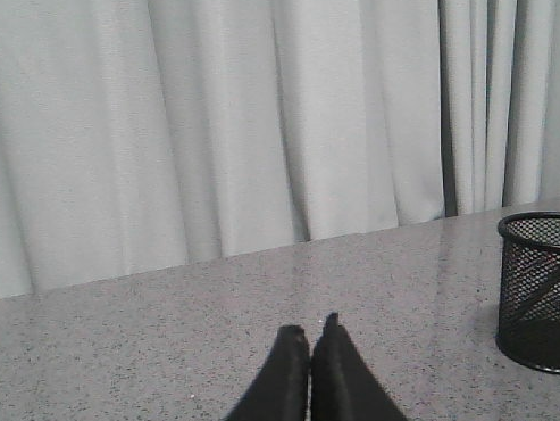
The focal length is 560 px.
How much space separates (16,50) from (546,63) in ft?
2.146

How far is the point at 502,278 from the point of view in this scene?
41.8cm

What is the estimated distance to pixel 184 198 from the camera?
62.2 centimetres

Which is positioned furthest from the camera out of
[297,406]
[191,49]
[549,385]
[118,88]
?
[191,49]

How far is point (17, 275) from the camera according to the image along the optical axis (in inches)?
22.18

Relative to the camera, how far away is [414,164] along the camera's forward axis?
760 millimetres

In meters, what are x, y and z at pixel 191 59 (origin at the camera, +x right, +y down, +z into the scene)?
(-0.091, -0.156, 0.586)

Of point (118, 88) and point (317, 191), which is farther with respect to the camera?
point (317, 191)

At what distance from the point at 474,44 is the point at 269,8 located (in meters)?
0.283

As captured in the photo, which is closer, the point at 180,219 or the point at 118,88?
the point at 118,88

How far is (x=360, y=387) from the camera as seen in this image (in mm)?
86

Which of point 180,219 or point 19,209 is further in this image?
point 180,219

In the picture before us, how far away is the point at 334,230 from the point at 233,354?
0.942ft

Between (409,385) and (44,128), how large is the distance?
0.408 m

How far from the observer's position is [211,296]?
1.789ft

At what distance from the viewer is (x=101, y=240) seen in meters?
0.587

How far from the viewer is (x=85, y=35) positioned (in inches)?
20.98

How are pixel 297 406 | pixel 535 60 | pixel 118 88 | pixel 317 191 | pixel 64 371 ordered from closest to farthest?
pixel 297 406 < pixel 64 371 < pixel 118 88 < pixel 317 191 < pixel 535 60

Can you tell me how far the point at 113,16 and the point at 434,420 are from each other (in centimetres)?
42.9

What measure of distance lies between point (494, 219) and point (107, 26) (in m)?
0.523

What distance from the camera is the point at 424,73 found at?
720 millimetres

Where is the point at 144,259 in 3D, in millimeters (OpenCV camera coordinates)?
(-142, 52, 603)

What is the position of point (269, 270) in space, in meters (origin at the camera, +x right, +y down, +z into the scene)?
(-0.011, 0.064, 0.601)
